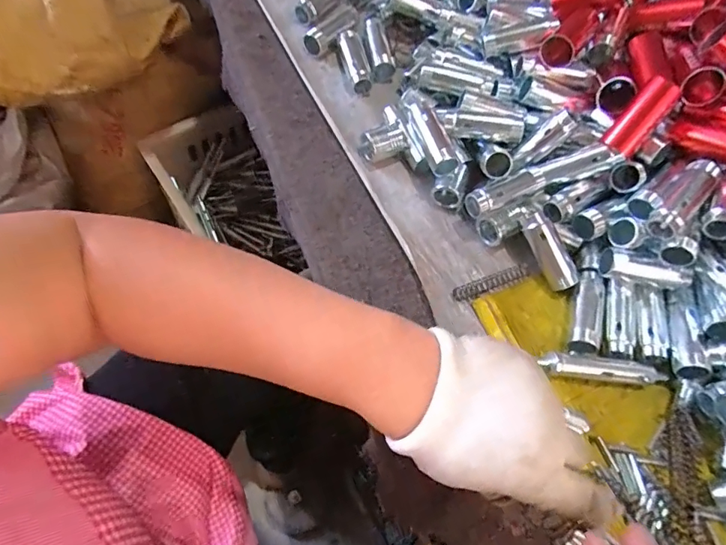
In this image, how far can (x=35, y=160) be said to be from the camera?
0.814 meters

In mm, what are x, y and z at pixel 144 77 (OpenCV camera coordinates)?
(-341, -303, 747)

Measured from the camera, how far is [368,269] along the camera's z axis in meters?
0.405

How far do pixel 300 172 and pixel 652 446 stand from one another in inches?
14.62

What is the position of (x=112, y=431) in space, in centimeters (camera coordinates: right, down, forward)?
(-23.0, 14.6, 44.1)

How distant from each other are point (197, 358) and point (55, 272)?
0.090m

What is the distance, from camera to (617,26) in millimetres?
460

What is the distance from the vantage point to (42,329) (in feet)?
0.848

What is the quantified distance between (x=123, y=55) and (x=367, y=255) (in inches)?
18.86

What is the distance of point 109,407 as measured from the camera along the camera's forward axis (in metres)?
0.450

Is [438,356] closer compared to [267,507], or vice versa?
[438,356]

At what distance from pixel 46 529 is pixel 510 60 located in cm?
49.9

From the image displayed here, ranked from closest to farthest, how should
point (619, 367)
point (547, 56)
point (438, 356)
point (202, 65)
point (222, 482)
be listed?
1. point (438, 356)
2. point (619, 367)
3. point (547, 56)
4. point (222, 482)
5. point (202, 65)

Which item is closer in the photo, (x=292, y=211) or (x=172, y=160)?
(x=292, y=211)

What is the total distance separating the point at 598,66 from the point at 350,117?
0.240 meters

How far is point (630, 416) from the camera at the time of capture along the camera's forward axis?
38.0 centimetres

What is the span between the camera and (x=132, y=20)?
2.578ft

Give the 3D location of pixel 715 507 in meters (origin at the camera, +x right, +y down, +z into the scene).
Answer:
(0.257, 0.171, 0.350)

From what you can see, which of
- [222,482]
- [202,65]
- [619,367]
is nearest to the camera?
[619,367]

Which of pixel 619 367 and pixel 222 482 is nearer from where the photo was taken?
pixel 619 367

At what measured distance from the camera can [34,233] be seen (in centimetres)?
25.5

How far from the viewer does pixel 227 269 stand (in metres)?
0.279

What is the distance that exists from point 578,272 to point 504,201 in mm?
91
